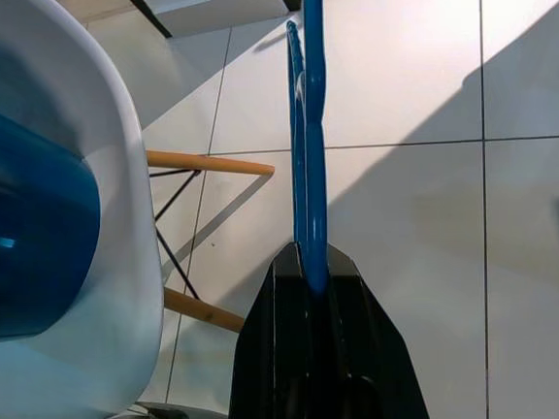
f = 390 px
Operator: Next: point column 307, row 122 or point column 255, row 149, which is closer to the camera?
Robot: point column 307, row 122
Operator: Next: point column 216, row 174 or point column 299, row 304, which is closer to the camera?
Robot: point column 299, row 304
Operator: Next: point column 152, row 362 or point column 392, row 357, which is closer to the camera?
Robot: point column 392, row 357
Operator: Find the depth of point column 40, row 115. Measure in m.
Robot: 0.384
